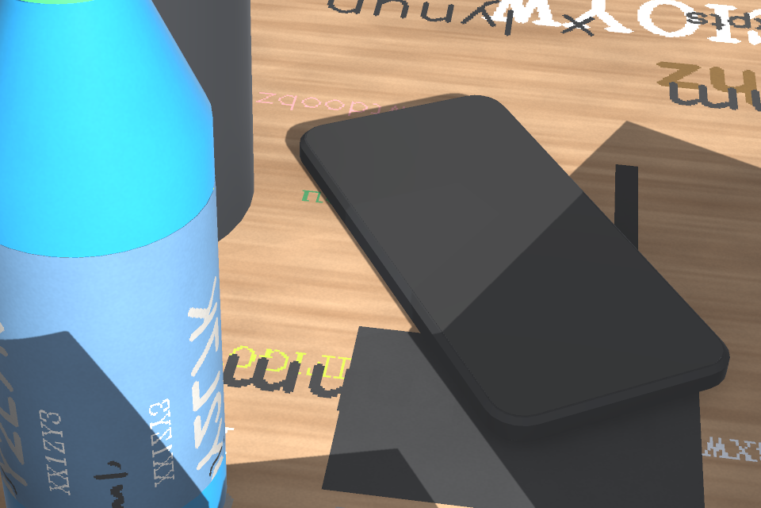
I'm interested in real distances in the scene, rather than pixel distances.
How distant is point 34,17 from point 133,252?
49 millimetres

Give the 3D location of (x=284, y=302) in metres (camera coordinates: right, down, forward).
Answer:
(-0.027, 0.014, 0.425)

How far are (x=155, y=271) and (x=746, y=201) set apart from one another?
0.23 meters

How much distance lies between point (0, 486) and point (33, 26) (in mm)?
135

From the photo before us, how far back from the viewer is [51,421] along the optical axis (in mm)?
317

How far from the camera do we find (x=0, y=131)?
281 mm

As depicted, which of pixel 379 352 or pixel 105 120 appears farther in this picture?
pixel 379 352

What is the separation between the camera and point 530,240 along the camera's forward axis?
43.8 centimetres

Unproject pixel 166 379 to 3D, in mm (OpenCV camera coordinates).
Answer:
(-45, 26, 317)

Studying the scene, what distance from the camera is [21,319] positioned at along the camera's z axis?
0.30 metres

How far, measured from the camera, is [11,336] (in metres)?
0.31

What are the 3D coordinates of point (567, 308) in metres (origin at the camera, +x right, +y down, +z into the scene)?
(0.051, 0.015, 0.414)

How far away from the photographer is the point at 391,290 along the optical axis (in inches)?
16.84

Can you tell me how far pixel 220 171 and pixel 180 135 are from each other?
0.14 meters

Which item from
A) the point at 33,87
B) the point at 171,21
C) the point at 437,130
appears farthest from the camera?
the point at 437,130

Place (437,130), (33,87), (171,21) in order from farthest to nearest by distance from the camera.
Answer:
(437,130)
(171,21)
(33,87)

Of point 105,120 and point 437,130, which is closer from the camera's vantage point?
point 105,120

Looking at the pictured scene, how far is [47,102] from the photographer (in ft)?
0.91

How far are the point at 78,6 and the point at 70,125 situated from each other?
22 millimetres

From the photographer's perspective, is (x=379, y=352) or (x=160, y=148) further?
(x=379, y=352)

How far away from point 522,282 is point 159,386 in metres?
0.14

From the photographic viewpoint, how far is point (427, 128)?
1.589 feet

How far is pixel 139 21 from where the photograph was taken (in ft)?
0.93
